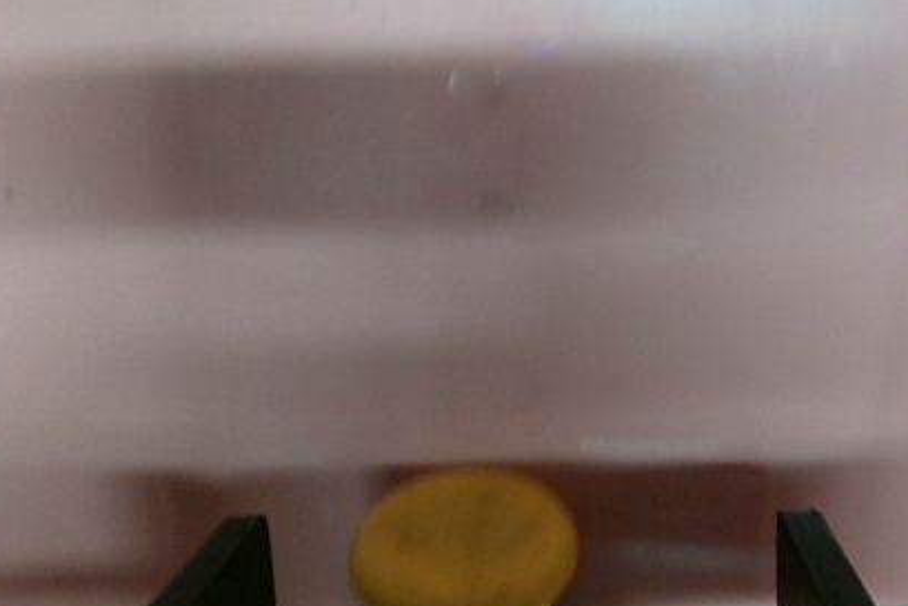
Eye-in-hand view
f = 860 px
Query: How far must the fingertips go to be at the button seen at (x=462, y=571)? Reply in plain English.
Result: Right now, the button seen at (x=462, y=571) is 1.9 cm from the gripper tips.
